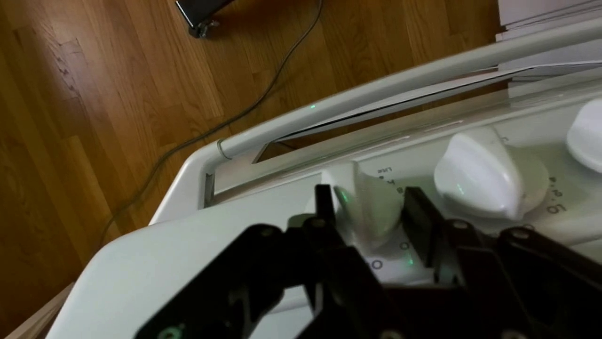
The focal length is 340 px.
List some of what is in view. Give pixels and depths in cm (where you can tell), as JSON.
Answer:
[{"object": "oven handle", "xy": [390, 88], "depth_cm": 25.7}, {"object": "dark cable", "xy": [257, 101]}, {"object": "wooden floor", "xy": [118, 94], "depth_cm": 105.0}]

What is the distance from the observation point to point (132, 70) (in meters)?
1.030

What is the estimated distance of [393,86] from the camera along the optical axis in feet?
0.839

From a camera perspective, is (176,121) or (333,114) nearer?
(333,114)

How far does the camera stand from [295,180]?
231 mm

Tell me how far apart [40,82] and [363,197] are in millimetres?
1249

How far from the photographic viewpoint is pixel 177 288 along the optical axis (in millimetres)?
184

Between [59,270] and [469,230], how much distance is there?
147.0 centimetres

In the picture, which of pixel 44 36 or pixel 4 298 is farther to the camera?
pixel 4 298

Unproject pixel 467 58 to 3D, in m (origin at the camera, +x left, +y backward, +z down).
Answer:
(-0.118, -0.250, -0.081)

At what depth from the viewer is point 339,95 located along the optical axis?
0.262 m

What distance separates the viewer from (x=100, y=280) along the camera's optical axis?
204 mm

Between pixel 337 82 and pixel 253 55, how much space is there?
0.845 ft

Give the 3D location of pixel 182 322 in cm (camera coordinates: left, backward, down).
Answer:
(2.8, -8.1, 3.6)

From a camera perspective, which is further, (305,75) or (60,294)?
(60,294)

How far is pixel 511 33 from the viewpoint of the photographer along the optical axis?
88.5 centimetres

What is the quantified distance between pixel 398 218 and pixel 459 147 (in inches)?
1.91

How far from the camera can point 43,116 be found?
108.1cm
